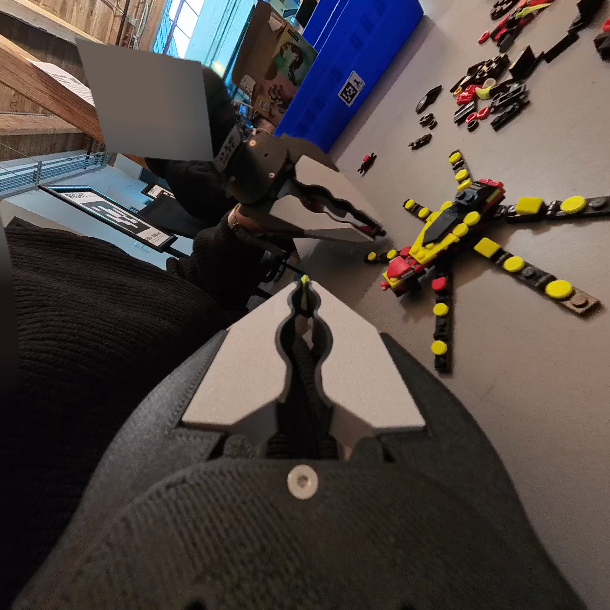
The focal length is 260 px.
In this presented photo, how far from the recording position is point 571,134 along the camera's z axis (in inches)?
5.56

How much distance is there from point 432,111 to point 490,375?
273mm

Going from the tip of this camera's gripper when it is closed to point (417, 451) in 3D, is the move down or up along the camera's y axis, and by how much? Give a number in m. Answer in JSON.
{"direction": "down", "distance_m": 0.048}

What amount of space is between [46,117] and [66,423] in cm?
540.6

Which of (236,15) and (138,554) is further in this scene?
(236,15)

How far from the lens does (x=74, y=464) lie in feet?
0.504

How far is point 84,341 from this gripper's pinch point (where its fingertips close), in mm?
174

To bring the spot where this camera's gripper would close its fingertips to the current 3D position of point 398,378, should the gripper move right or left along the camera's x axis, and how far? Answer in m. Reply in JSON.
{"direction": "right", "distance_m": 0.028}

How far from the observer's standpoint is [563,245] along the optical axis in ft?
0.403

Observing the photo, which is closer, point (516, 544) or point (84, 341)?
point (516, 544)

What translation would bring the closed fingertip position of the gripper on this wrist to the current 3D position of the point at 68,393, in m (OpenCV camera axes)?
(-0.155, 0.072, 0.015)

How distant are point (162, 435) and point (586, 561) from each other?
0.136m

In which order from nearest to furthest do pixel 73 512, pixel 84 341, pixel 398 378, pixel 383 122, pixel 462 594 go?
1. pixel 462 594
2. pixel 398 378
3. pixel 73 512
4. pixel 84 341
5. pixel 383 122

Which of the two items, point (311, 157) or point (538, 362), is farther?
point (311, 157)

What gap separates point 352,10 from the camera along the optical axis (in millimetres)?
372

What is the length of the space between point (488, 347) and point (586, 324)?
0.037 m

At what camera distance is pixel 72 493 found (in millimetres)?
146

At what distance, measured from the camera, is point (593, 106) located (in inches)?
5.43

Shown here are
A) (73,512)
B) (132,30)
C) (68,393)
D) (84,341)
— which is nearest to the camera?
(73,512)

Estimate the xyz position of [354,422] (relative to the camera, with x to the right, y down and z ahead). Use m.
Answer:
(0.013, 0.030, 0.066)

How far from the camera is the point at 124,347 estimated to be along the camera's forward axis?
0.208 metres

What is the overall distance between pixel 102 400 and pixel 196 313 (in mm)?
125

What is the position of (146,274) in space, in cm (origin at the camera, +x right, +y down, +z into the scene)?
(-18.8, -3.7, 30.5)

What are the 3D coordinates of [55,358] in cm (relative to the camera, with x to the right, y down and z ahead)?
(-16.8, 3.6, 17.2)

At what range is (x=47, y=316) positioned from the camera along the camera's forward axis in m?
0.192

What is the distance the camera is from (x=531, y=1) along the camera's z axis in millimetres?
201

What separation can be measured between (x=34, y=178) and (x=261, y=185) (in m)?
5.067
